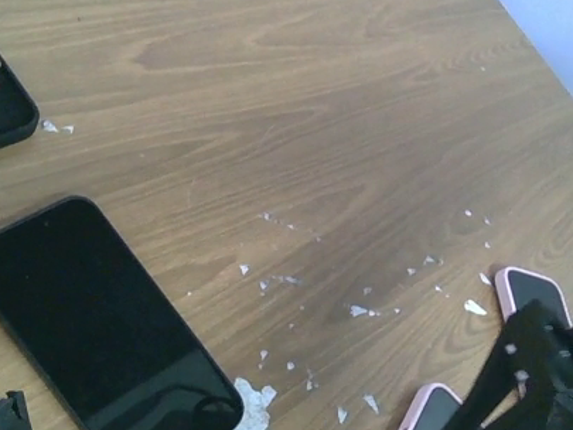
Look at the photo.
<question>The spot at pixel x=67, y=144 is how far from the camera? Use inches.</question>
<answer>~12.3 inches.</answer>
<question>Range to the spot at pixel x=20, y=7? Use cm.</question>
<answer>~33.9 centimetres.</answer>
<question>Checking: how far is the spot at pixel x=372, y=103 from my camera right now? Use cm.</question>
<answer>~48.1 centimetres.</answer>
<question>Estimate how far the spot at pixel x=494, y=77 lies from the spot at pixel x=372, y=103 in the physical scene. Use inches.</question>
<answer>~8.8 inches.</answer>
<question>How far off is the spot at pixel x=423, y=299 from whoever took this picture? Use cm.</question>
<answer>~40.1 centimetres.</answer>
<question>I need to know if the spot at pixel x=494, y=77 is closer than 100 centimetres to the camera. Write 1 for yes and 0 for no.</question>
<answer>1</answer>
